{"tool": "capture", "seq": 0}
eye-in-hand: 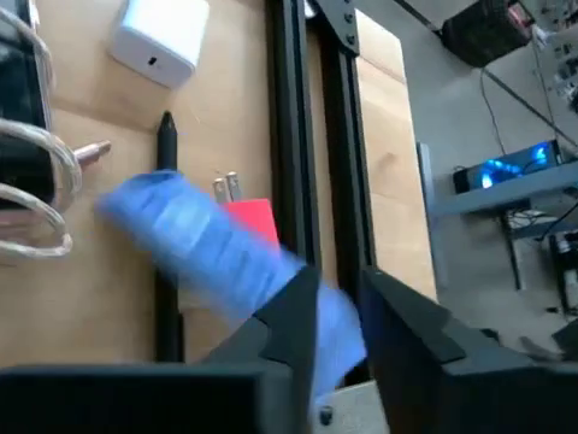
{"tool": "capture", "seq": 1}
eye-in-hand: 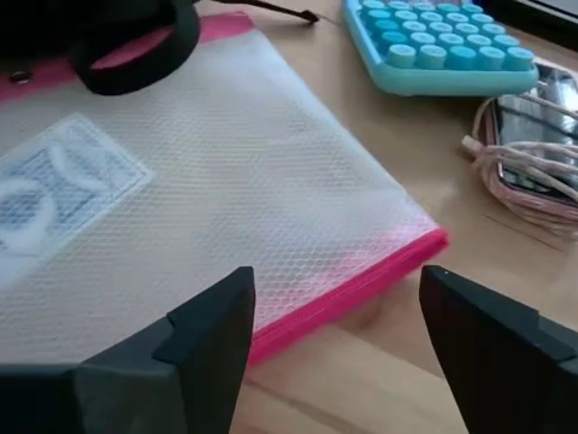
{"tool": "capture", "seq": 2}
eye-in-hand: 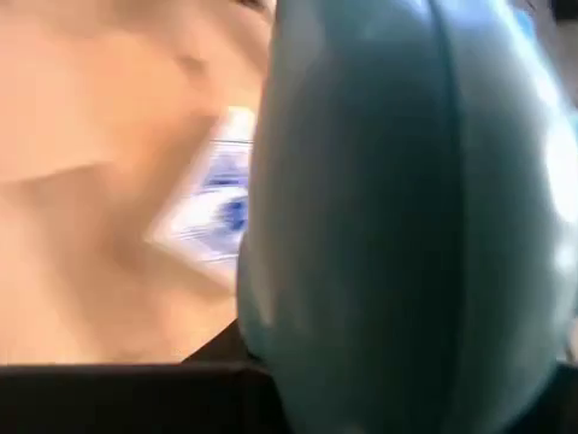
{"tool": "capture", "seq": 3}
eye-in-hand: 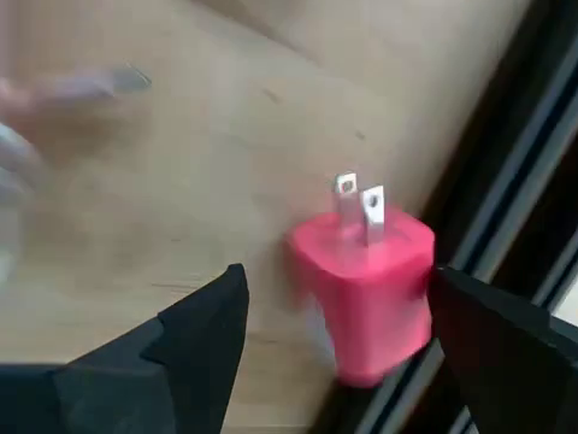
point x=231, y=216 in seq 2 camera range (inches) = 8.6
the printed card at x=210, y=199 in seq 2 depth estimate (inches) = 8.6
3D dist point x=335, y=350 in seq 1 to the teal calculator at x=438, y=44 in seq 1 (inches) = 8.0
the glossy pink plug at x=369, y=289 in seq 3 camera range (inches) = 3.8
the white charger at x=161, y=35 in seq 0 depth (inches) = 7.5
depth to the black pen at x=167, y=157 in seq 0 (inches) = 7.8
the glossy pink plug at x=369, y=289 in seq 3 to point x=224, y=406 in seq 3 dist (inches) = 1.7
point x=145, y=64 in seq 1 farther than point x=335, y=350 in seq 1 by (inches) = 2.1
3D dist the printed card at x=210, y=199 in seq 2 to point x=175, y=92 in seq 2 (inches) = 2.7
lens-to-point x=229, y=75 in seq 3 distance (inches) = 4.0
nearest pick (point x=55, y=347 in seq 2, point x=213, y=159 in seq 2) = point x=55, y=347 in seq 2
